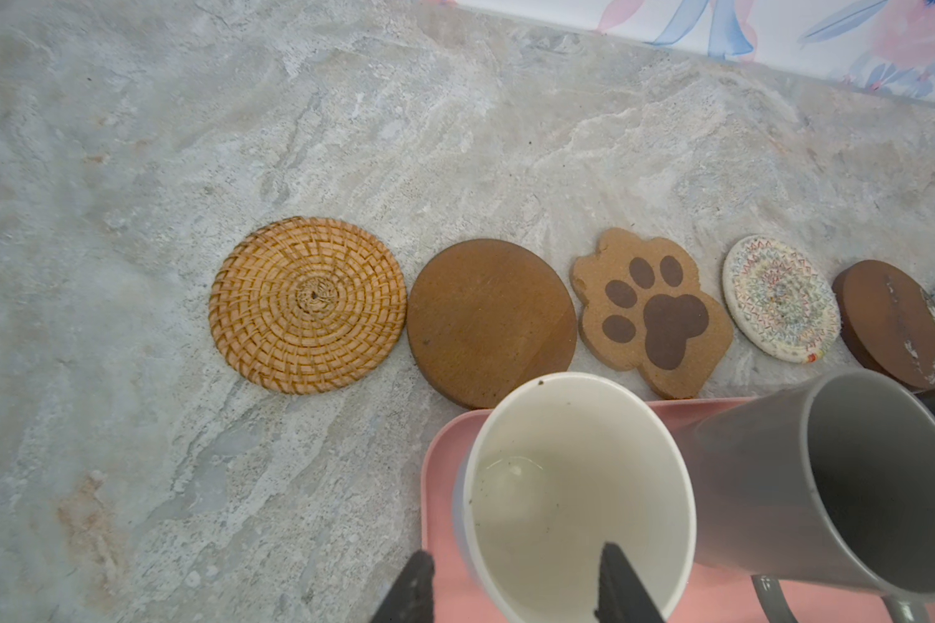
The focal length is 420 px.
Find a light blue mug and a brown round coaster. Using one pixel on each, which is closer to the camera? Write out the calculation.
Light blue mug: pixel (575, 478), depth ~ 21.7 cm
Brown round coaster: pixel (309, 291), depth ~ 24.9 cm
Depths: 21.7 < 24.9
Closer: light blue mug
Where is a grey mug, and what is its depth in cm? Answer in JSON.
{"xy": [828, 475], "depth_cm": 21.7}
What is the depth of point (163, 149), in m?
0.266
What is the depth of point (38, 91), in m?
0.261
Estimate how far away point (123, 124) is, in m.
0.266
